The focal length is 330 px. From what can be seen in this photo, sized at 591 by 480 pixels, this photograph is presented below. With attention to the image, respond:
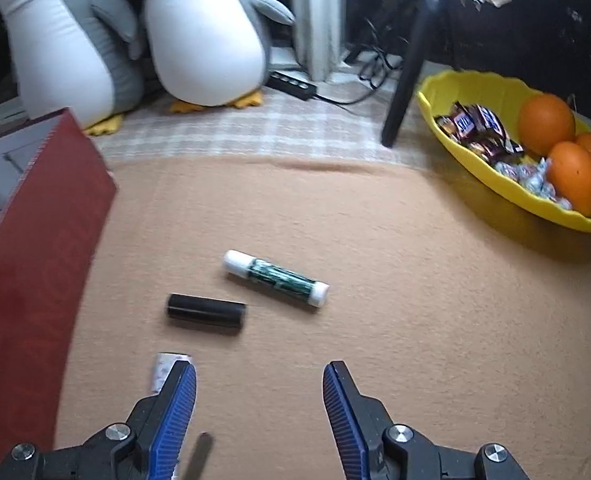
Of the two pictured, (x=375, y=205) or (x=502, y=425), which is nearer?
(x=502, y=425)

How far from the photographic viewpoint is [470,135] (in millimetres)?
274

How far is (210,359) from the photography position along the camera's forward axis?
0.639 ft

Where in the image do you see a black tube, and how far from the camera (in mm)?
[205,310], 200 mm

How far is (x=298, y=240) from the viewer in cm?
24.4

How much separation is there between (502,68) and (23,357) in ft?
1.919

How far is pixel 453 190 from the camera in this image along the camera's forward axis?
0.895ft

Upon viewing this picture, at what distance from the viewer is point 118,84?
31.3 centimetres

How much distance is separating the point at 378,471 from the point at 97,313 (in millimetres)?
225

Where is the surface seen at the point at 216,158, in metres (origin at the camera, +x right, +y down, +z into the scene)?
(-0.072, -0.077, 0.296)

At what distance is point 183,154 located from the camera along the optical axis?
11.96 inches

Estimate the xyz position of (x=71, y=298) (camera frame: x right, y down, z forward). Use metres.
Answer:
(-0.167, 0.040, 0.204)

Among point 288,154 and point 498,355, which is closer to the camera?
point 498,355

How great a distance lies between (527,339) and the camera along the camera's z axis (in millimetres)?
197

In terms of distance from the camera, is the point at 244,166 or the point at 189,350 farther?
the point at 244,166

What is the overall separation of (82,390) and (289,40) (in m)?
0.445

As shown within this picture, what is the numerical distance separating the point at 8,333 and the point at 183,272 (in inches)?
5.18

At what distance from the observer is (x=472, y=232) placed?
24.8cm

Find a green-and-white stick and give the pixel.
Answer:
[277, 279]
